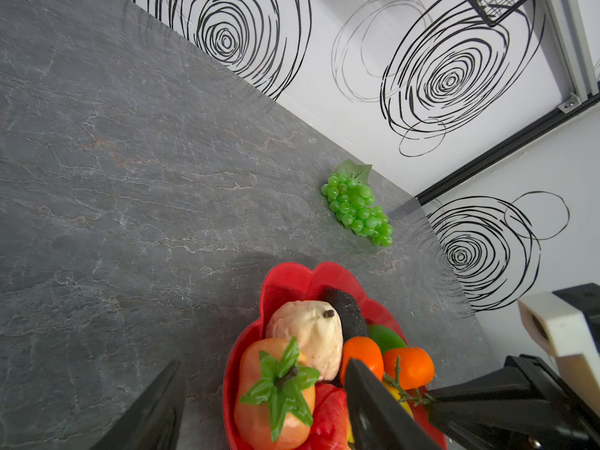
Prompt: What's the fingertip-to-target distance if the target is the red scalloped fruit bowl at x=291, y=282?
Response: about 16 centimetres

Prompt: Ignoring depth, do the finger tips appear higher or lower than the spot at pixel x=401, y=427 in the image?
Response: higher

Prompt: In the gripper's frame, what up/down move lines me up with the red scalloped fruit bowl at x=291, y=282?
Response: 7 centimetres down

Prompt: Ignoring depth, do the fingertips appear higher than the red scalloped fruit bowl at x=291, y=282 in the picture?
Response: no

